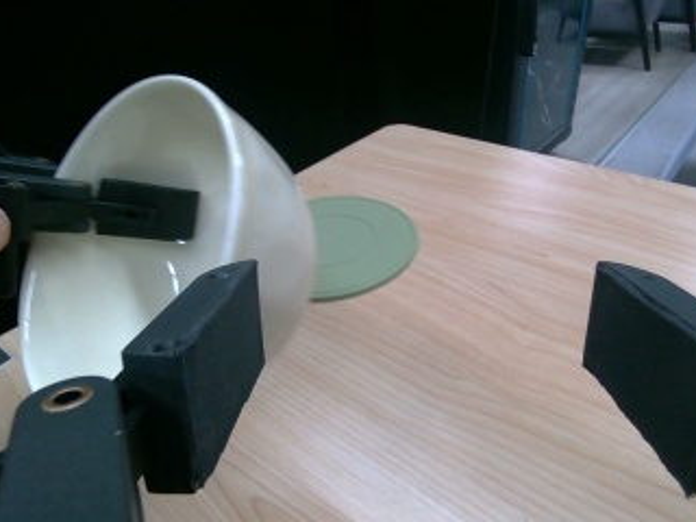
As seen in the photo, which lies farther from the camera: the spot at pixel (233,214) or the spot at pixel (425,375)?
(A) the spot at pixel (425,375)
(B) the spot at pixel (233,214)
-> A
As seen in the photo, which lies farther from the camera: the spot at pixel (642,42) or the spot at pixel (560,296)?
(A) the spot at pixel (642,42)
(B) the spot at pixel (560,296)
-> A
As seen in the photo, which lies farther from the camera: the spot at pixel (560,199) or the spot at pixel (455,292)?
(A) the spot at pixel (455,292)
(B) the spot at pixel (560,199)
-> B
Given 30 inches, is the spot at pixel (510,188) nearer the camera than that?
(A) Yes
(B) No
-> A
